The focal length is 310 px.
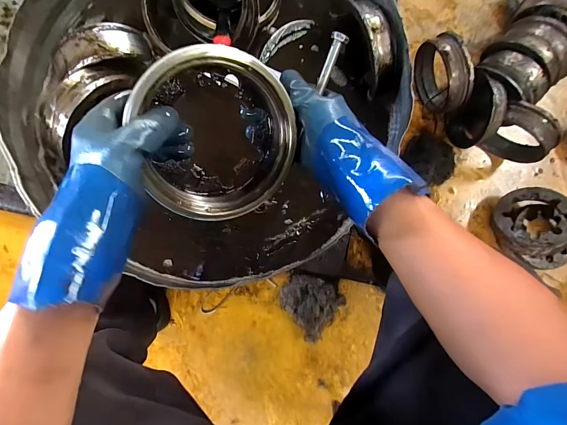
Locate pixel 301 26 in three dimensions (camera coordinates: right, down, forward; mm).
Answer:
(29, -300, 506)

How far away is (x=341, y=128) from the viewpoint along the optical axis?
0.983 ft

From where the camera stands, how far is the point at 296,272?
0.809 meters

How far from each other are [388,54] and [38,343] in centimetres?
53.6

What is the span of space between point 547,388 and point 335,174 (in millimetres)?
223

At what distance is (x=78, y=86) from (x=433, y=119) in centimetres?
82.8

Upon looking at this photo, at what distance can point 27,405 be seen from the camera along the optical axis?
24.3cm

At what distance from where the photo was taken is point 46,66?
0.500 metres

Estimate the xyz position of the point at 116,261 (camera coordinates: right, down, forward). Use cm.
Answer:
(-14.0, 4.1, 26.2)

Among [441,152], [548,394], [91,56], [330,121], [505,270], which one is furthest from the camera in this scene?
[441,152]

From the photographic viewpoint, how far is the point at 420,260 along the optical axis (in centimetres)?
27.8

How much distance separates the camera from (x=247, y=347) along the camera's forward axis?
0.797 m

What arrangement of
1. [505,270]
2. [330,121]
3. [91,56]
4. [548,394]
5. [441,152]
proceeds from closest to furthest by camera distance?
1. [548,394]
2. [505,270]
3. [330,121]
4. [91,56]
5. [441,152]

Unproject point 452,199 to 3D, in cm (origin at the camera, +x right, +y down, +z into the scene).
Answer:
(46.8, -3.5, 86.9)

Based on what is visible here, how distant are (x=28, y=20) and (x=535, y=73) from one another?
0.969 m

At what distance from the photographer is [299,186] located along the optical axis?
0.490 m

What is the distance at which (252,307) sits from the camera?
2.639 ft

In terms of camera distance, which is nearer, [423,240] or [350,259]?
[423,240]

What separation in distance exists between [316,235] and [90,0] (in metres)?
0.529

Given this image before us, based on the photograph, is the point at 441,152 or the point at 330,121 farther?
the point at 441,152

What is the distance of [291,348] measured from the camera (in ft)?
2.623

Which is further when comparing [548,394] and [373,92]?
[373,92]

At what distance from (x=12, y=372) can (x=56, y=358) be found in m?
0.027
